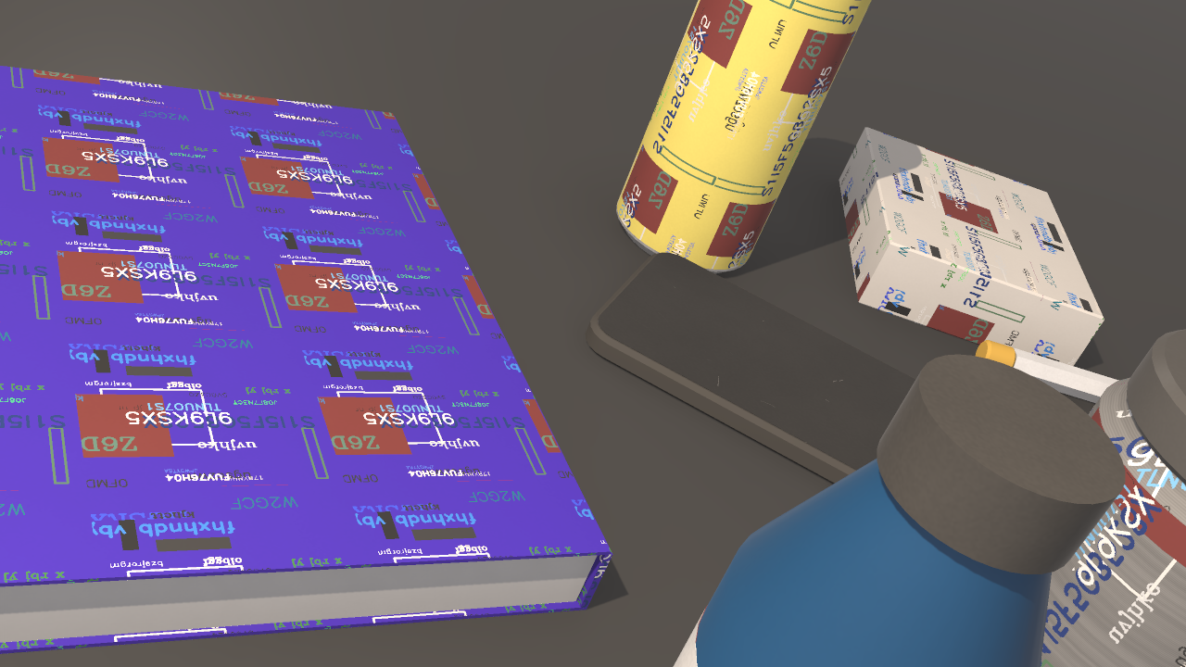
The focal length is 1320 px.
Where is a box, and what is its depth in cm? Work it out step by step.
Location: (963, 250)
Edges: (843, 208), (1094, 299)
Apparent size = √((1094 - 843)² + (299 - 208)²) = 267 px
Physical size ≈ 10.6 cm
Distance from the camera = focal length · physical size / apparent size = 1320 · 10.6 / 267 = 52.4 cm
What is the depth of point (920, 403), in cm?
17.5
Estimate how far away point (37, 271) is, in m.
0.323
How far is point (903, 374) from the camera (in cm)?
45.1
